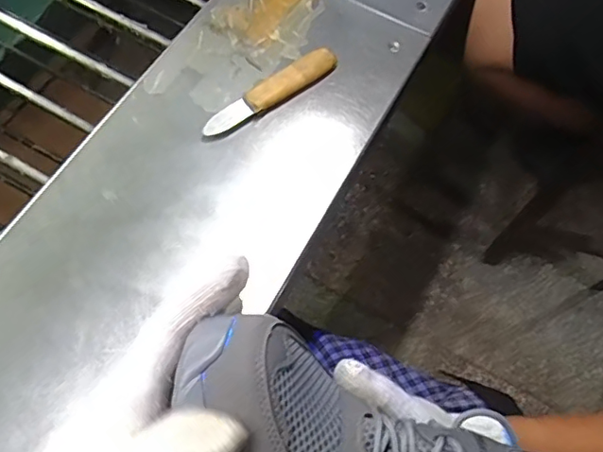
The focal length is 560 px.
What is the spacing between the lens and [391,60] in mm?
607

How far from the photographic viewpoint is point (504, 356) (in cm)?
123.1

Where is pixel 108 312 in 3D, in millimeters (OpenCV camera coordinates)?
(-161, 72, 464)

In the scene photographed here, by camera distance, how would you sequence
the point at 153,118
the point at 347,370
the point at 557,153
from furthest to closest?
the point at 557,153
the point at 153,118
the point at 347,370

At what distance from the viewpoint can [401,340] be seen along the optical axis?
1224mm

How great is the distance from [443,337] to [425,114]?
1.775 ft

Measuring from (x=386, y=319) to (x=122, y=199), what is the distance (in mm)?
839

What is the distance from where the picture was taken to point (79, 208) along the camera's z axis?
0.50 m

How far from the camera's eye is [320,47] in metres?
0.59

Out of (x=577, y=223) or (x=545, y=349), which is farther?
(x=577, y=223)

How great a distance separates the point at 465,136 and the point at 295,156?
965 millimetres

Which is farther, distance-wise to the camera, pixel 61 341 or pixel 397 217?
pixel 397 217

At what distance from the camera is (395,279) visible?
1.29m

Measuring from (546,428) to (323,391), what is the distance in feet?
0.65

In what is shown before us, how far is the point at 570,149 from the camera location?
1.01 meters

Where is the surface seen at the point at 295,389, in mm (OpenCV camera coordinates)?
(-3, 83, 284)

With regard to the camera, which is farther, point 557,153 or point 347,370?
point 557,153

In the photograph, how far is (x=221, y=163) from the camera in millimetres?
530

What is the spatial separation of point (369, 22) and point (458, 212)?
0.86m

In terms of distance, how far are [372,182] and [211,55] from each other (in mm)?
839

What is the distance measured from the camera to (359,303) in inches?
48.62

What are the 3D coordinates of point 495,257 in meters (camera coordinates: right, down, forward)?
(0.459, 0.075, 1.318)

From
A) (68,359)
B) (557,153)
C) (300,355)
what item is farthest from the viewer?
(557,153)
